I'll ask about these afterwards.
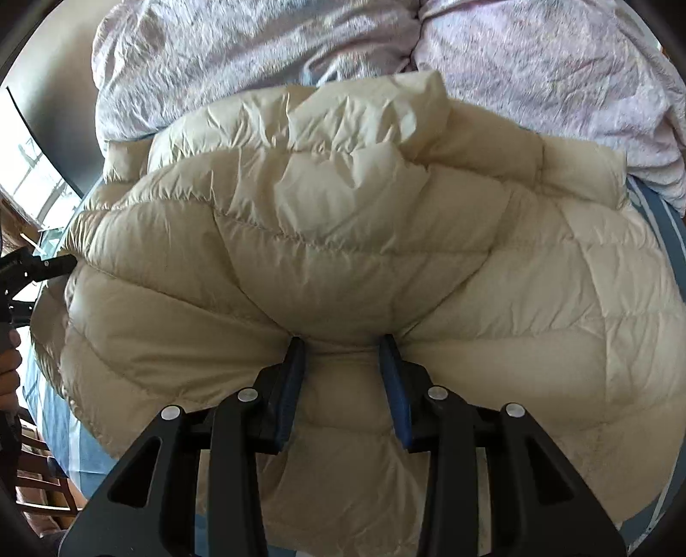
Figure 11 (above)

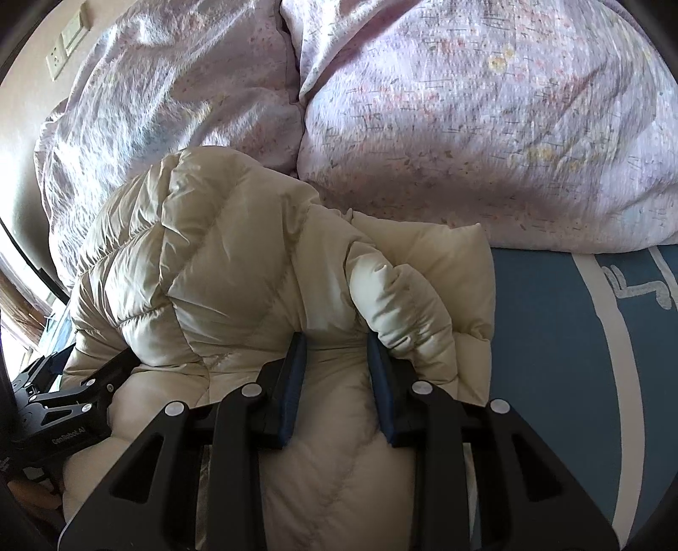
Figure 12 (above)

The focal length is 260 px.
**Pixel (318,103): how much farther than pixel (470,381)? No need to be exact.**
0.09 m

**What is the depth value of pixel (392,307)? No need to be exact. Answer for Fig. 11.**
0.11 m

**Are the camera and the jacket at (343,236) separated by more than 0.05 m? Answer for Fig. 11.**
yes

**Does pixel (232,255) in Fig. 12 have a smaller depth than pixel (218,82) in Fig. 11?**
yes

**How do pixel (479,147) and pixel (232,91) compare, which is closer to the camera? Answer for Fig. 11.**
pixel (479,147)

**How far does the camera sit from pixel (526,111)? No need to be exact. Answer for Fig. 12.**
0.10 m

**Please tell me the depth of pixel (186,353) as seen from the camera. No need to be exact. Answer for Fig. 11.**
0.10 m

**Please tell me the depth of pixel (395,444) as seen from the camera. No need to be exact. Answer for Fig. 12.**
0.06 m

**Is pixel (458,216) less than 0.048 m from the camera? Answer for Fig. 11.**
no

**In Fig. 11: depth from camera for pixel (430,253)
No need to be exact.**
0.10 m

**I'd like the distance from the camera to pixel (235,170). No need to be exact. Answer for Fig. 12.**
0.11 m

